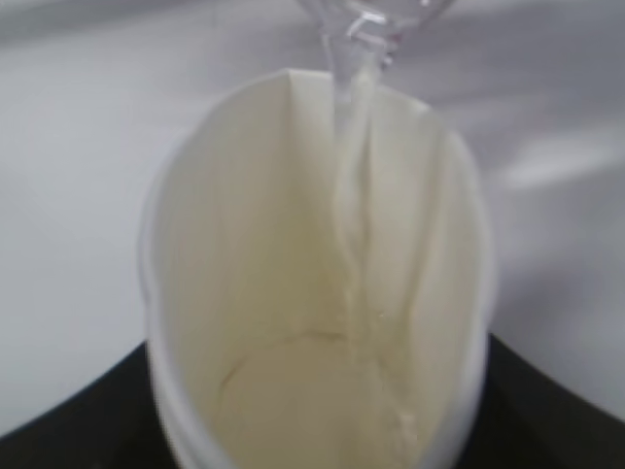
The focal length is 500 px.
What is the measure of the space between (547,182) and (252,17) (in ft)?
0.771

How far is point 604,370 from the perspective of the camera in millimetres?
183

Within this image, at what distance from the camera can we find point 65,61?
357 mm

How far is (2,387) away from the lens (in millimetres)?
216

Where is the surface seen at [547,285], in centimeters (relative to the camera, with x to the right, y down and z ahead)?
(9.5, 2.0, 20.5)

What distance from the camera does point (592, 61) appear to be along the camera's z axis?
10.92 inches

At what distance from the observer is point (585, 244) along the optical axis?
213 millimetres

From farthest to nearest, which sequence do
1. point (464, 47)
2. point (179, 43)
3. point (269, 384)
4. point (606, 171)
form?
point (179, 43)
point (464, 47)
point (606, 171)
point (269, 384)

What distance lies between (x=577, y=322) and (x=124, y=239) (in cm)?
20.5

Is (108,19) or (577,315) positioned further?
(108,19)

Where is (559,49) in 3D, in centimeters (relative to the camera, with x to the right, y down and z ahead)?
(14.2, -10.6, 28.7)

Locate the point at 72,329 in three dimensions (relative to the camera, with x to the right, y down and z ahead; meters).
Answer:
(-0.105, 0.041, 0.227)

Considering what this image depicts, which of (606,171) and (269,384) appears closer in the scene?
(269,384)

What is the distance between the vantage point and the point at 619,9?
30.0 centimetres

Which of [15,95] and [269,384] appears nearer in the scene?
[269,384]

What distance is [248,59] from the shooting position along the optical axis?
12.89 inches

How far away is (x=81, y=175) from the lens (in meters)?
0.285

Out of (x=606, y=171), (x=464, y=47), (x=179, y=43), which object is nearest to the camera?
(x=606, y=171)

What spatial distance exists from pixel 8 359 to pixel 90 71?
0.205m

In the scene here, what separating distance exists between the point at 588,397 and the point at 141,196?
0.221m

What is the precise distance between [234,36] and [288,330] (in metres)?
0.238

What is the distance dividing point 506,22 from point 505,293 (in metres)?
0.192

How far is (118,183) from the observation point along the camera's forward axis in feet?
0.906
